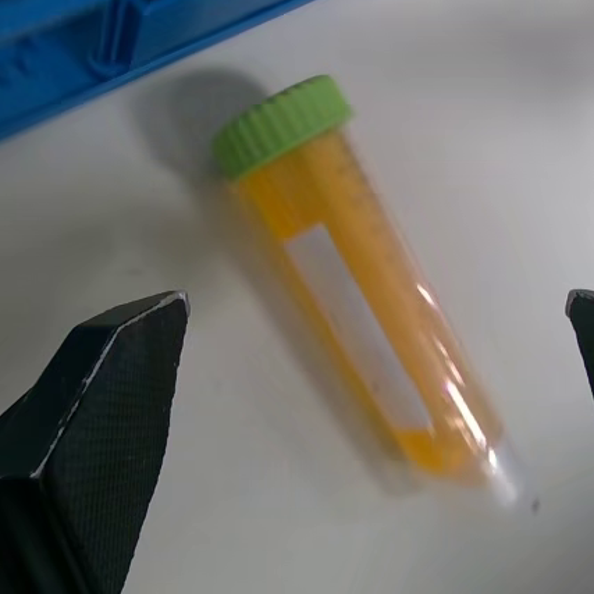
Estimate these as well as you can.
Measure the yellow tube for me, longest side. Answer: Roughly 11.3cm
